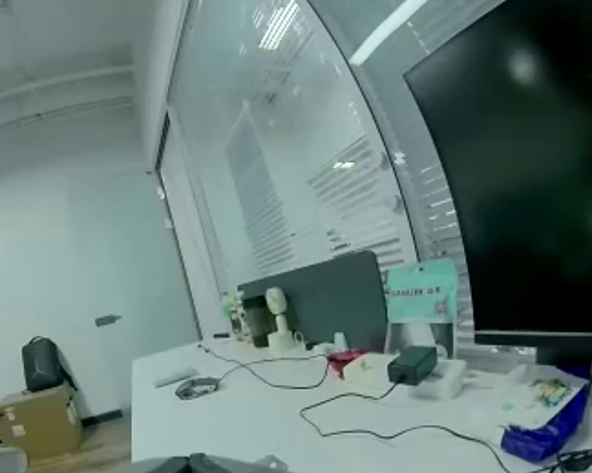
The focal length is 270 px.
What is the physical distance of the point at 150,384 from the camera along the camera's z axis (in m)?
0.69

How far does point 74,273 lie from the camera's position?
74.84 inches

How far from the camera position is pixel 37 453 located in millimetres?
1016

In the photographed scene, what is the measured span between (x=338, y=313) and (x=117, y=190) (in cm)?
244.6

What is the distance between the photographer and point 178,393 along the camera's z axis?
0.53 metres

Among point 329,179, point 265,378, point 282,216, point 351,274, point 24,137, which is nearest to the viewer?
point 265,378

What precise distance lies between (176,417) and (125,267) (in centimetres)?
210.5

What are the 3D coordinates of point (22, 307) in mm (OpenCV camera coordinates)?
(-2323, 477, 1562)

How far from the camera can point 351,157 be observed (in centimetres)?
71.4

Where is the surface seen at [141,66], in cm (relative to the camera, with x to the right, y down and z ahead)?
(-118.3, -159.6, 215.1)

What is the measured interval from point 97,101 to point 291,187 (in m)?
2.81

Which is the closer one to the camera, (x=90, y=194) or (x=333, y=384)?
(x=333, y=384)

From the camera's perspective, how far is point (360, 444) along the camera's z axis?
12.16 inches

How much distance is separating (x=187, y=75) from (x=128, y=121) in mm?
1604

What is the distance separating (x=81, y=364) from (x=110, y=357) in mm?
294

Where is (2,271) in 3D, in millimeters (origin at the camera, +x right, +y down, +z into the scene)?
(-2537, 115, 1553)

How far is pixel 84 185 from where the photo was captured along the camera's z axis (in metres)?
2.17

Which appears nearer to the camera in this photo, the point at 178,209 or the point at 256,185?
the point at 256,185

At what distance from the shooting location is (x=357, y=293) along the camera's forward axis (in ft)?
2.25

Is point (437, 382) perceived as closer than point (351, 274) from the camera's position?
Yes

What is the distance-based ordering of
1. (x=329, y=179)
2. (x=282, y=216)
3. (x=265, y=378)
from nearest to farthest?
(x=265, y=378) < (x=329, y=179) < (x=282, y=216)

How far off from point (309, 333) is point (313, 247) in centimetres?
26.0

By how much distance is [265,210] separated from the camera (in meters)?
1.11
